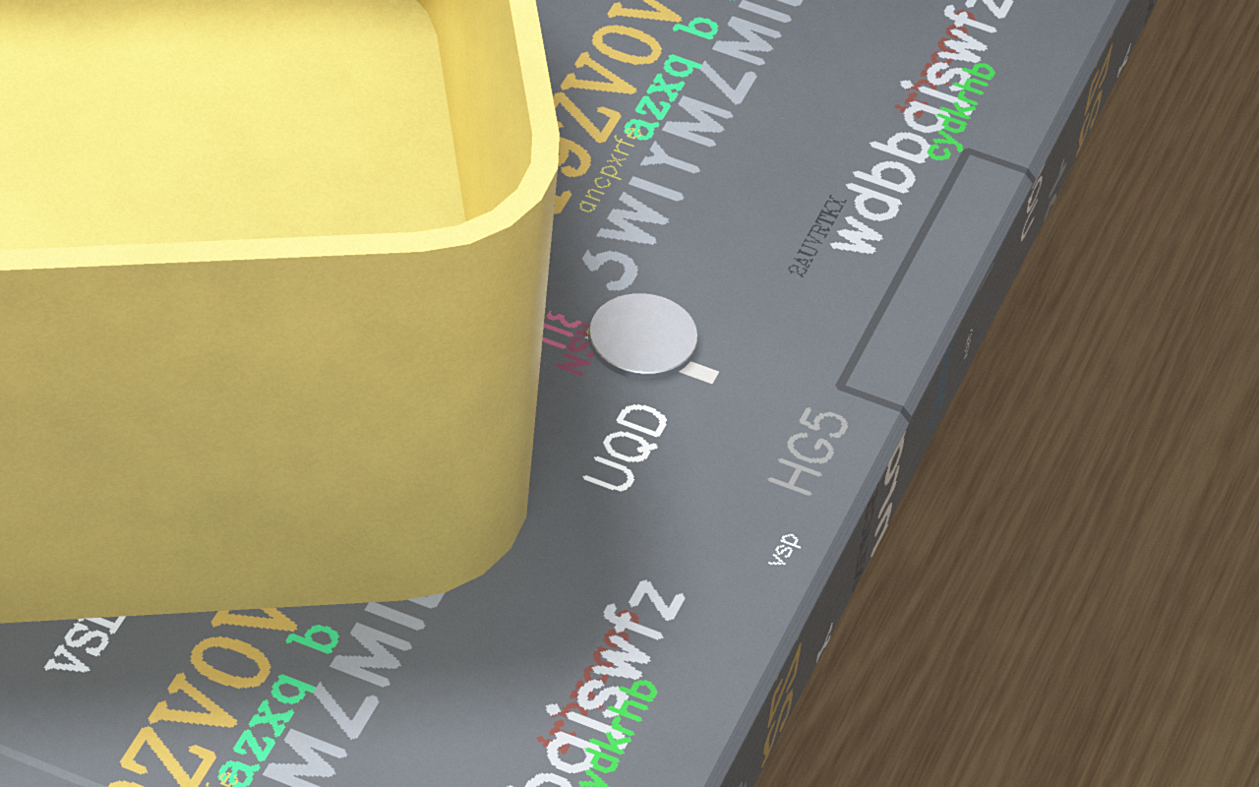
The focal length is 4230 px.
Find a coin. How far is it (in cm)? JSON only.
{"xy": [643, 336], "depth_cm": 75.5}
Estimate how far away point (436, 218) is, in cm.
77.0
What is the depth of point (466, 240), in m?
0.653
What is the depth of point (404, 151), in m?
0.781
